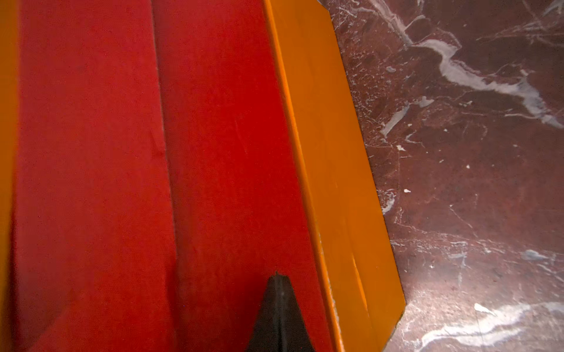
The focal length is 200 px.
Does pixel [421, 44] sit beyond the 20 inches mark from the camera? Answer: No
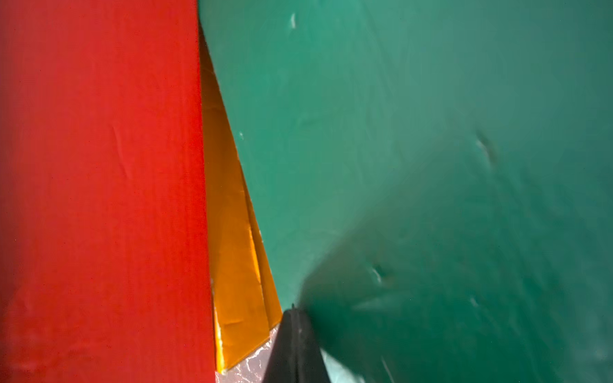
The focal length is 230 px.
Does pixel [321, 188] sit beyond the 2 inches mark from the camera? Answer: Yes
